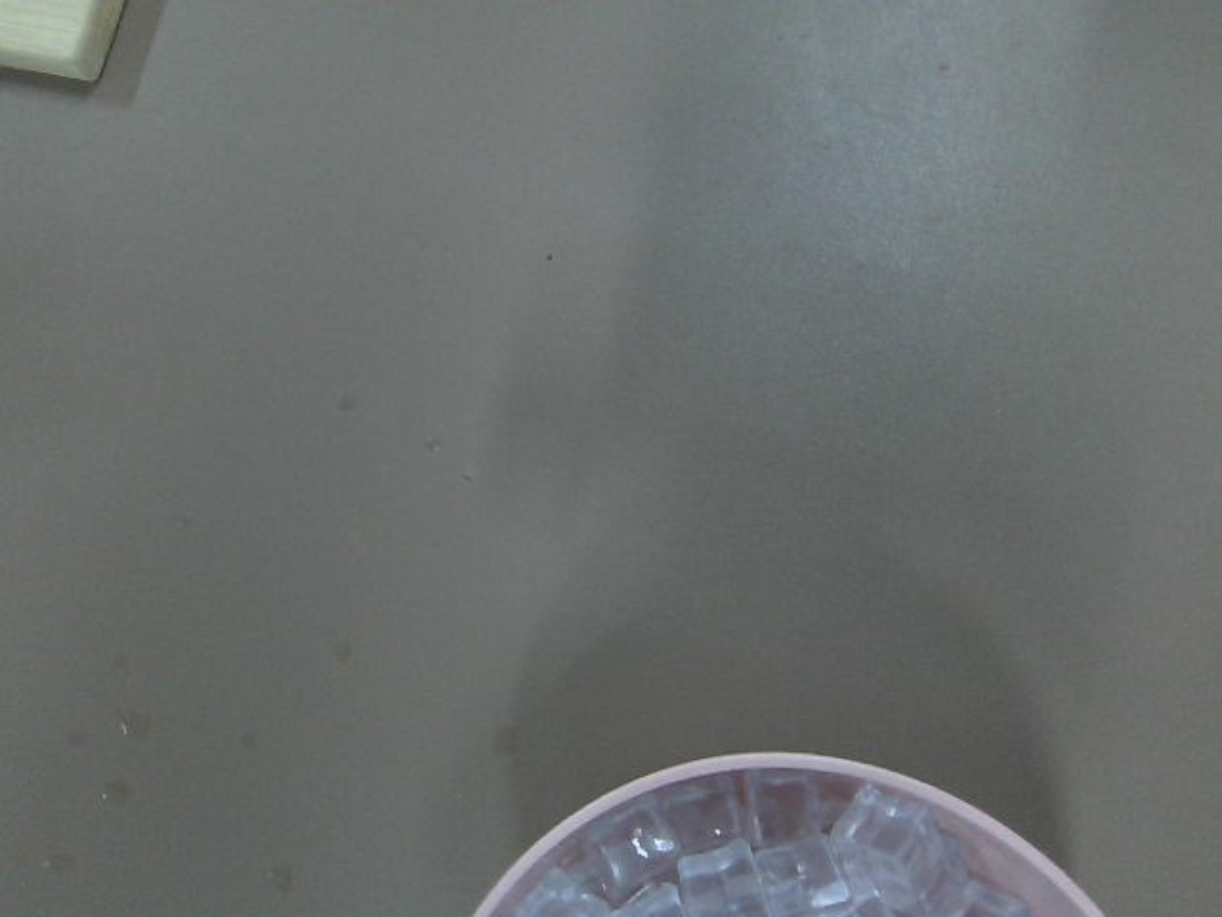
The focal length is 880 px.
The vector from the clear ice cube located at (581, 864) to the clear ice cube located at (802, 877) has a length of 2.7 inches.
